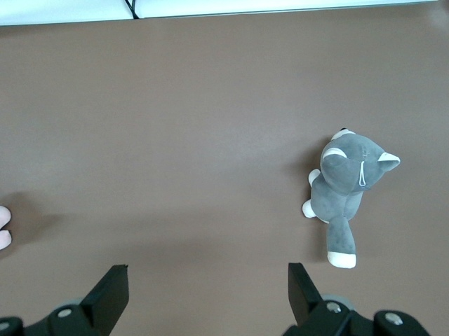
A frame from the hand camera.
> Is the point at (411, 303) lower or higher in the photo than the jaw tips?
lower
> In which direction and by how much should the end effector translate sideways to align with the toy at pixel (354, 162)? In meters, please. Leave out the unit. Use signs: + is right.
0.243
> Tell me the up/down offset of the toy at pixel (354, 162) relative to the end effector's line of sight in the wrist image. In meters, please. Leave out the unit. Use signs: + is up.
0.034
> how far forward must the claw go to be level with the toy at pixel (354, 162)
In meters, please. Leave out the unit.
0.323
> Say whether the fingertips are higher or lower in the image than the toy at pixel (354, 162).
lower
